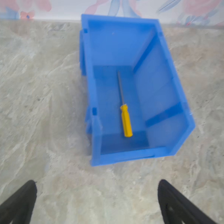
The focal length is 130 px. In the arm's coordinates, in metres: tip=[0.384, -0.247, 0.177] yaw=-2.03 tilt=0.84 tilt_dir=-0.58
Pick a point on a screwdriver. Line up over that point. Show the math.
Screwdriver: pixel (125, 118)
Going straight down, the gripper lands at: (84, 174)
Offset right in the picture ≈ 0.085 m
Offset up in the picture ≈ 0.106 m
Picture right, in the arm's axes = (cos(yaw), sin(yaw)) = (cos(-2.03), sin(-2.03)) = (-0.443, -0.896)
Picture up, in the arm's axes = (-sin(yaw), cos(yaw)) = (0.896, -0.443)
Move = offset right × picture right + offset up × picture up = 0.085 × (-0.443, -0.896) + 0.106 × (0.896, -0.443) = (0.057, -0.123) m
Target = tip + move = (0.384, -0.247) + (0.057, -0.123) = (0.441, -0.370) m
Distance to move = √(0.057² + (-0.123)²) = 0.136 m
Lined up before the move (within 0.02 m)? 0.136 ≥ 0.02, so no
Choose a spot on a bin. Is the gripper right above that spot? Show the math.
Bin: pixel (163, 81)
Going straight down, the gripper lands at: (84, 174)
Offset right in the picture ≈ 0.131 m
Offset up in the picture ≈ 0.146 m
Picture right, in the arm's axes = (cos(yaw), sin(yaw)) = (cos(-2.03), sin(-2.03)) = (-0.443, -0.896)
Picture up, in the arm's axes = (-sin(yaw), cos(yaw)) = (0.896, -0.443)
Move = offset right × picture right + offset up × picture up = 0.131 × (-0.443, -0.896) + 0.146 × (0.896, -0.443) = (0.073, -0.182) m
Target = tip + move = (0.384, -0.247) + (0.073, -0.182) = (0.457, -0.429) m
Distance to move = √(0.073² + (-0.182)²) = 0.196 m
Lined up (within 0.02 m)? 0.196 ≥ 0.02, so no
